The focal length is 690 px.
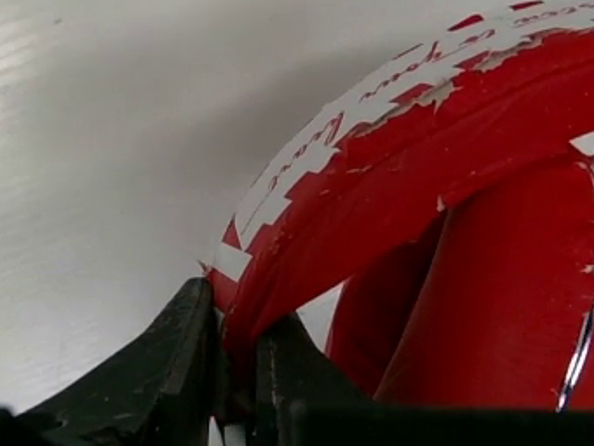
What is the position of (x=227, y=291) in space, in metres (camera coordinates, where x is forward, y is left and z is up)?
(0.123, 0.013, -0.012)

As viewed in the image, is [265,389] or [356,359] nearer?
[265,389]

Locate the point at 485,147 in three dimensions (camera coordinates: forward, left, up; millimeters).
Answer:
(109, -29, 12)

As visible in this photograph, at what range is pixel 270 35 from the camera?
0.276m

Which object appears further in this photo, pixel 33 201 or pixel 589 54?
pixel 33 201

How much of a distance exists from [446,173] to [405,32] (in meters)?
0.202

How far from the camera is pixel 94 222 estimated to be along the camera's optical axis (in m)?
0.263

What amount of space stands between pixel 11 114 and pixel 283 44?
0.109 metres

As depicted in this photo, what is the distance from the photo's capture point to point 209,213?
27.9 centimetres

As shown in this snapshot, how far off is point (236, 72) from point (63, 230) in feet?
0.302

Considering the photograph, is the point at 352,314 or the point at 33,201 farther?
the point at 33,201

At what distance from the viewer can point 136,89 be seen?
260 mm

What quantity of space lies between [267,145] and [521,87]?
7.24 inches

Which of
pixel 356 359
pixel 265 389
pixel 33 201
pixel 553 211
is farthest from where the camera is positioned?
pixel 33 201

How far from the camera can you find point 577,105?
10.9cm

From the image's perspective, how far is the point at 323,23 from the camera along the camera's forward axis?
11.12 inches

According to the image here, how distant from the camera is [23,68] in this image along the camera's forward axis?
245 millimetres

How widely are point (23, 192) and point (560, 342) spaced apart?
0.202 m

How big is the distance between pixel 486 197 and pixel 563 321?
2.4 centimetres

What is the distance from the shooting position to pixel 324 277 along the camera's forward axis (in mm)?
114

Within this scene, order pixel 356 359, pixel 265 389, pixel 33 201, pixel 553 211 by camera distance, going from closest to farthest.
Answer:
1. pixel 265 389
2. pixel 553 211
3. pixel 356 359
4. pixel 33 201

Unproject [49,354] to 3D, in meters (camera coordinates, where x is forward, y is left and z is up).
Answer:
(0.265, 0.098, -0.052)

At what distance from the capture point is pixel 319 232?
4.40 inches
